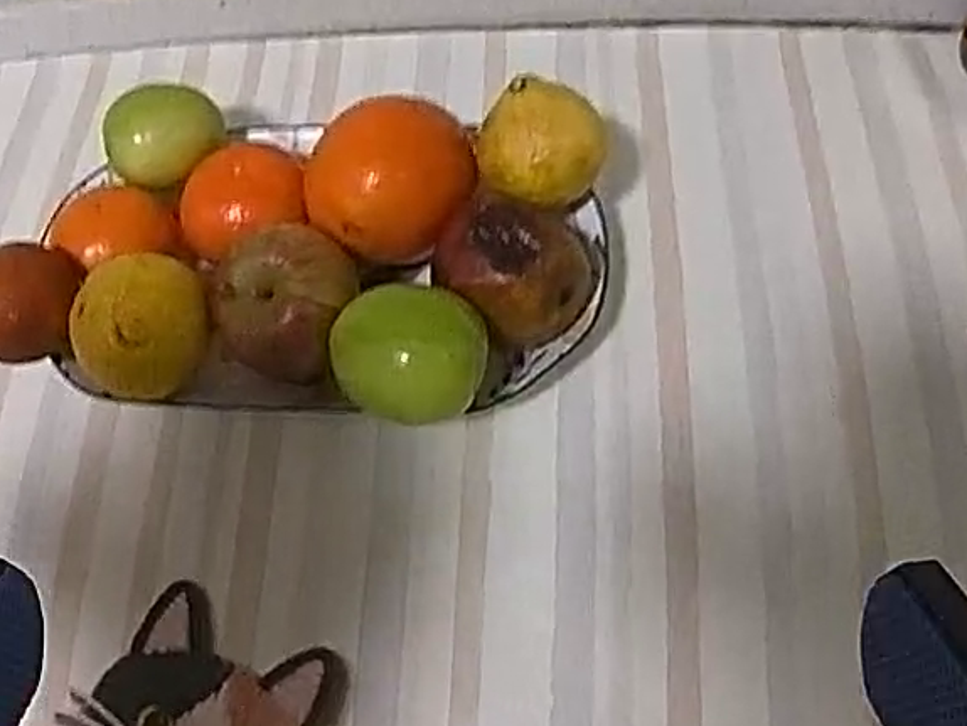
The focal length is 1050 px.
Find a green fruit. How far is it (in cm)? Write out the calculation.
Position in the image: (160, 132)
Edges: (115, 172), (199, 92)
Span in the image = sqrt((199 - 115)**2 + (172 - 92)**2) = 116 px
Real span ~ 5.6 cm
Distance = focal length * real span / span in the image = 1050 * 5.6 / 116 = 50.7 cm
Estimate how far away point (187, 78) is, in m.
0.594
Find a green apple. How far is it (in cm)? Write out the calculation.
Position in the image: (413, 352)
Edges: (331, 342), (488, 365)
Span in the image = sqrt((488 - 331)**2 + (365 - 342)**2) = 159 px
Real span ~ 6.1 cm
Distance = focal length * real span / span in the image = 1050 * 6.1 / 159 = 40.3 cm
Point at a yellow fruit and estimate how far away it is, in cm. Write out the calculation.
Position in the image: (543, 140)
Edges: (483, 121), (601, 164)
Span in the image = sqrt((601 - 483)**2 + (164 - 121)**2) = 126 px
Real span ~ 5.4 cm
Distance = focal length * real span / span in the image = 1050 * 5.4 / 126 = 45.0 cm
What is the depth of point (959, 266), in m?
0.470
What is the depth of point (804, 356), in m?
0.454
